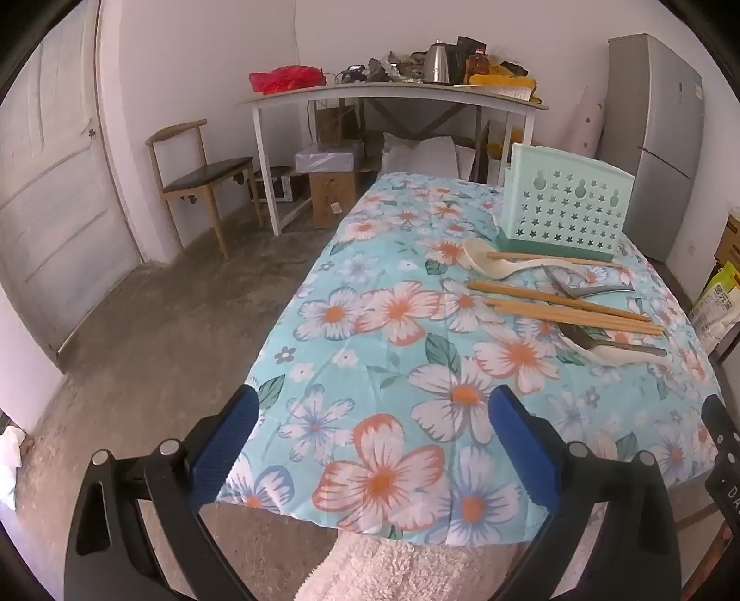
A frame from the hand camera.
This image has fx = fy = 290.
Question: Which object has the greater depth, pixel (554, 314) or the white side table at (393, 93)?
1. pixel (554, 314) 2. the white side table at (393, 93)
Answer: 2

Question: Say how far the wooden chair at (199, 175) is from pixel (373, 523).
1. 1448 mm 2. 971 mm
Answer: 1

Question: Which one's further back, pixel (399, 427) or the wooden chair at (199, 175)?
1. pixel (399, 427) 2. the wooden chair at (199, 175)
Answer: 2

Question: Estimate the distance that separates pixel (277, 394) and the white side table at (393, 93).
1. 1009 mm 2. 520 mm
Answer: 1

Question: Pick the farther one: pixel (227, 325) or pixel (373, 523).
1. pixel (373, 523) 2. pixel (227, 325)
Answer: 2

